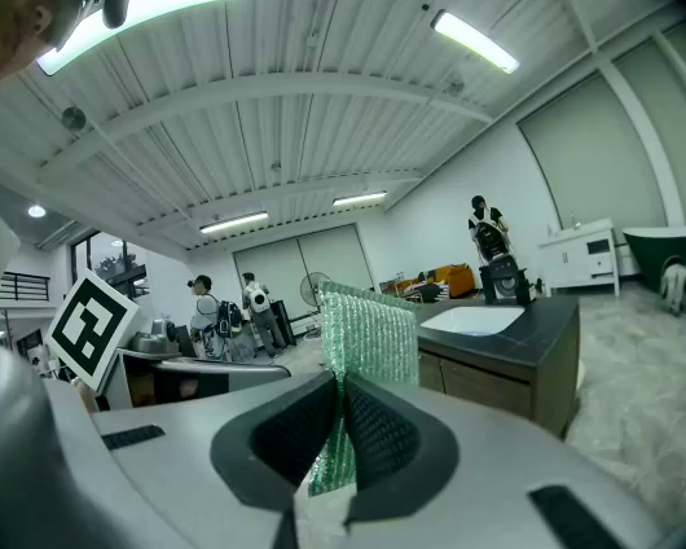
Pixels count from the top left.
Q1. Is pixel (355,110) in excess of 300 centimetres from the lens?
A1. No.

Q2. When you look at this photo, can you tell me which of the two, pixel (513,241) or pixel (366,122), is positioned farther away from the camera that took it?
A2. Pixel (513,241).

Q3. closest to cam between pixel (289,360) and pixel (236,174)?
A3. Pixel (236,174).

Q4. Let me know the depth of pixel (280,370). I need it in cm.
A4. Approx. 15 centimetres.

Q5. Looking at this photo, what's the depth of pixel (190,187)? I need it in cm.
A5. Approx. 213 centimetres.

